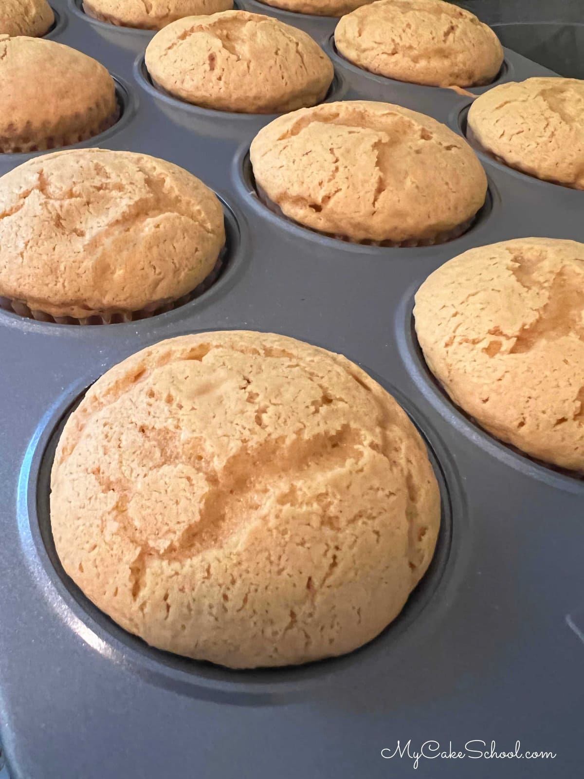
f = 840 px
<question>how about the cupcake @ (244,499), is it farther than 10 centimeters from the camera</question>
<answer>Yep</answer>
<question>I need to know if pixel (509,396) is closer than 43 centimeters to the camera.</question>
<answer>Yep</answer>
<question>Depth check: is the muffin tin cup @ (210,115) in front of pixel (456,517) from the camera's point of view?</question>
<answer>Nope</answer>
<question>What's the distance to pixel (400,492) from the camera position in centimetres?</question>
<answer>16</answer>
<question>At what distance from the camera does pixel (274,418) appear in centimetres?</question>
<answer>16</answer>
